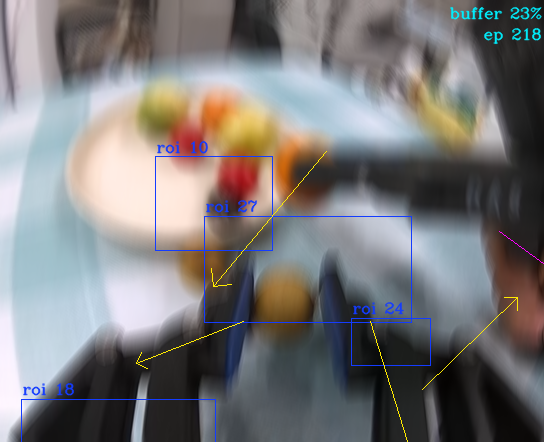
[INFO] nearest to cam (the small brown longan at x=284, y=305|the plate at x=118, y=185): the small brown longan
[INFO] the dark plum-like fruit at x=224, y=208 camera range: 0.19 m
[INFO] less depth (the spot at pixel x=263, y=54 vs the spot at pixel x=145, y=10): the spot at pixel x=263, y=54
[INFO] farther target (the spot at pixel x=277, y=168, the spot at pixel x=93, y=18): the spot at pixel x=93, y=18
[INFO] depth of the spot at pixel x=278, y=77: 0.42 m
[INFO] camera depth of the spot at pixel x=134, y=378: 0.07 m
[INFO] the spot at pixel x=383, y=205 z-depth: 0.24 m
